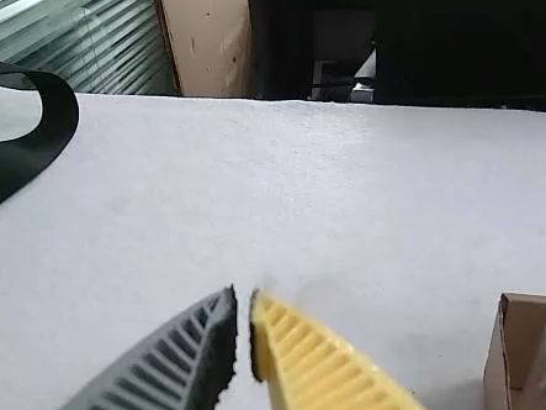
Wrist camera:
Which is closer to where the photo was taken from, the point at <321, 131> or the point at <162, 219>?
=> The point at <162, 219>.
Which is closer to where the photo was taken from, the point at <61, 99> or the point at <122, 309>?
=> The point at <122, 309>.
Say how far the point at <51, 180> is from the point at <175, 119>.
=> ~0.087 metres.
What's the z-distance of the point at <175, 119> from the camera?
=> ~0.359 metres.
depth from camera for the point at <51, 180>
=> ~0.317 metres.
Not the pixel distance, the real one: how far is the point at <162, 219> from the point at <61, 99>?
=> ~0.127 metres.
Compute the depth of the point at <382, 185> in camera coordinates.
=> ~0.313 metres.
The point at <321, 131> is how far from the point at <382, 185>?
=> ~0.059 metres.
